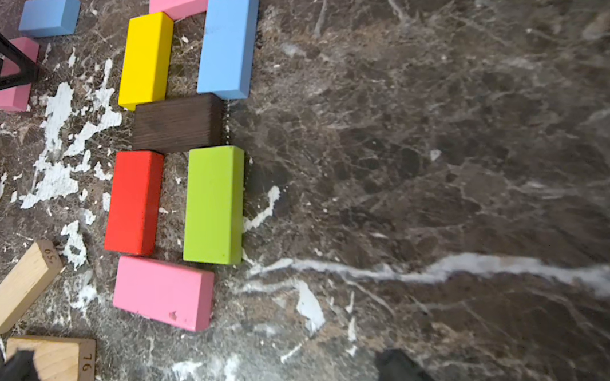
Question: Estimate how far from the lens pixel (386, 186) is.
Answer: 20.1 cm

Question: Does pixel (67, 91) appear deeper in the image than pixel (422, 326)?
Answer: Yes

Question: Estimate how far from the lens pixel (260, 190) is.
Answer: 21.9 cm

